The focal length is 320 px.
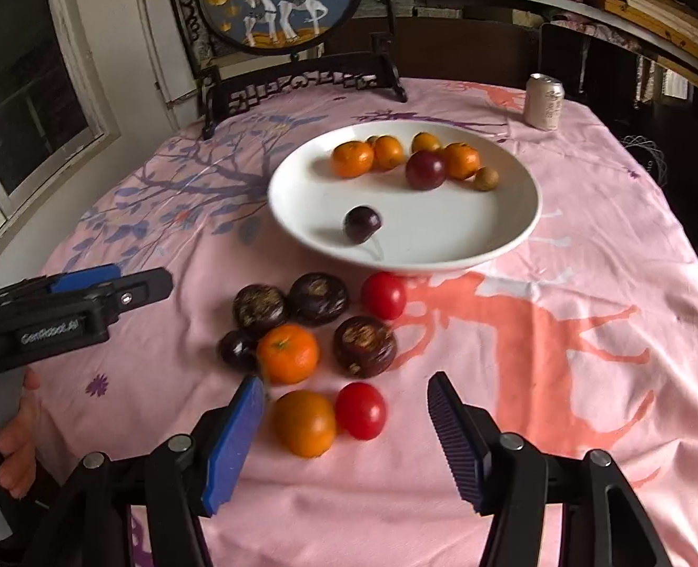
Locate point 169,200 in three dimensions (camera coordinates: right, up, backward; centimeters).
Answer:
(-24.6, 11.6, -38.7)

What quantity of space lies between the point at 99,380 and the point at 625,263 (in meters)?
0.481

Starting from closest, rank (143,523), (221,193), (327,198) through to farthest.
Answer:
1. (143,523)
2. (327,198)
3. (221,193)

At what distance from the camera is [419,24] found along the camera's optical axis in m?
0.906

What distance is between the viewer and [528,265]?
237 mm

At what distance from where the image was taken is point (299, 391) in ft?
0.550

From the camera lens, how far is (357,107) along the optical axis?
510mm

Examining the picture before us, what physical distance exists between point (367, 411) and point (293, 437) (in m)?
0.042

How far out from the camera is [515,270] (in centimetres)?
23.6

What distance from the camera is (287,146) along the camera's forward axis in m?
0.426

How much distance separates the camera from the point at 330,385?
19.3 cm

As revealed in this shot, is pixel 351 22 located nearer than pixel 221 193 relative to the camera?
No

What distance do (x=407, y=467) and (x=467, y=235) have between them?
19.0 centimetres

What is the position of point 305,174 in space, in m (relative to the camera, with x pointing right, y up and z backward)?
(-0.047, 0.118, -0.336)

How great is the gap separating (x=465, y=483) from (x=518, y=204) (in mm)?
260

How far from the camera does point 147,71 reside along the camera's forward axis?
3.387 feet

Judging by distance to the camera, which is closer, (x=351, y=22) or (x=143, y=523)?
(x=143, y=523)
